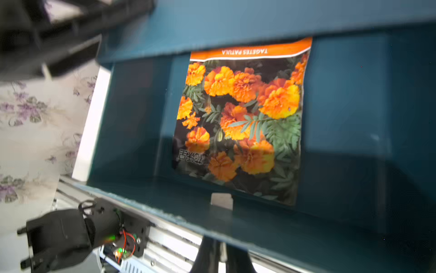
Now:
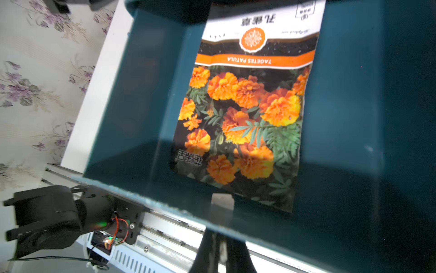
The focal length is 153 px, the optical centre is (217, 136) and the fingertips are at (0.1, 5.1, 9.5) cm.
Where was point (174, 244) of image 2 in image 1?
[179, 259]
